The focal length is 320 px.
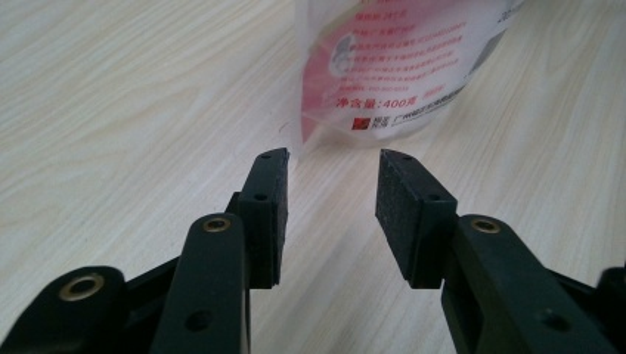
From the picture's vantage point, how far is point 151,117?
0.178 m

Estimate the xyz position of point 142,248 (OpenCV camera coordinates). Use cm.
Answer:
(-7.6, 3.2, 14.2)

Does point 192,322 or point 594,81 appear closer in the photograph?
point 192,322

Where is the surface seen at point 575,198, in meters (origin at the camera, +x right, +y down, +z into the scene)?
(0.141, 0.011, 0.171)

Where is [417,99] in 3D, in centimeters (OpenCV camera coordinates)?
(4.8, -3.6, 14.8)

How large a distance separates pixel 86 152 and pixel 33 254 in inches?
2.11

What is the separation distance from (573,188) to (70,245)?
25.4 cm

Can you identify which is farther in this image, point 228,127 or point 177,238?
point 228,127

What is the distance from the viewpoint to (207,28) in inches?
8.65

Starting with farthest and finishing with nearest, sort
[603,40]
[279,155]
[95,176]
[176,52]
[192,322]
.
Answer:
[603,40]
[176,52]
[95,176]
[279,155]
[192,322]

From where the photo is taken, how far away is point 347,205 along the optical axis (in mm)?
160

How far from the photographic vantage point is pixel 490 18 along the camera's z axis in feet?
0.419

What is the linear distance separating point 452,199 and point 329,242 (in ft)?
0.264

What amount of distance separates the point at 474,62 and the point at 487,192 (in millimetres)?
67

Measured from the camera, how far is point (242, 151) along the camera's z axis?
171 millimetres

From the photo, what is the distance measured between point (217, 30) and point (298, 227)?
154 mm

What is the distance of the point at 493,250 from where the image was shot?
0.066 m

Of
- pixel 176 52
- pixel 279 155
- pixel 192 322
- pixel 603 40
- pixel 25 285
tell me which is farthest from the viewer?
pixel 603 40

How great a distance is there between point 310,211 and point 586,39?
0.260 meters

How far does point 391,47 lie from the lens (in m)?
0.122

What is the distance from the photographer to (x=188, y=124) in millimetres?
177

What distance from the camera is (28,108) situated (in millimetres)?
175
